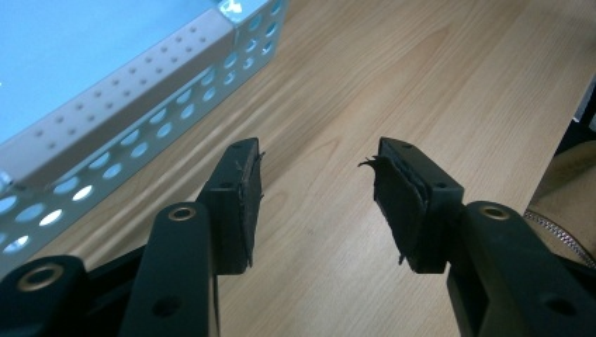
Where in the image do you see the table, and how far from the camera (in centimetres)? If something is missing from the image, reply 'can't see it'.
column 436, row 84, 22.3 centimeters
